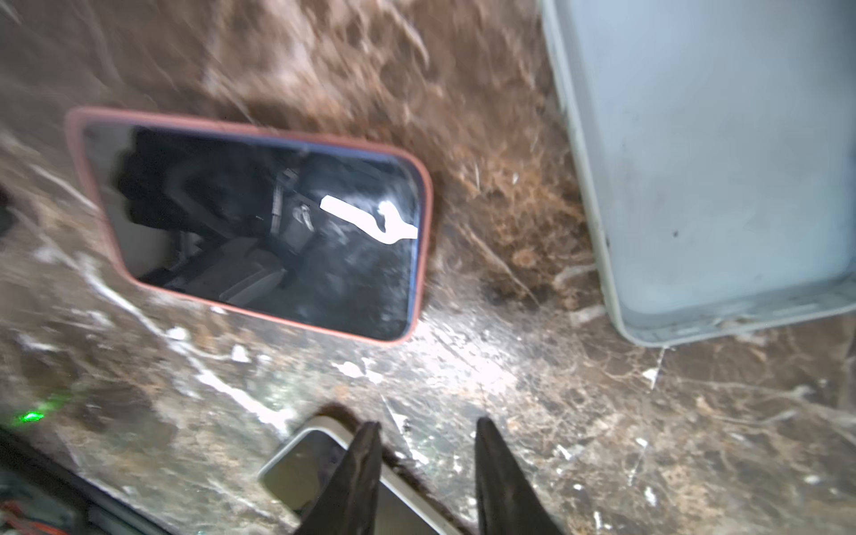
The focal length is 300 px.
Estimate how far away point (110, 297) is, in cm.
16.7
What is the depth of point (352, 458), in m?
0.075
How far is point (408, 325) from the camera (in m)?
0.122
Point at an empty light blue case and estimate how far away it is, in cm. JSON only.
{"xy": [694, 161], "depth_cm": 9.4}
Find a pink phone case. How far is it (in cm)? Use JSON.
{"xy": [259, 232], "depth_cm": 12.3}
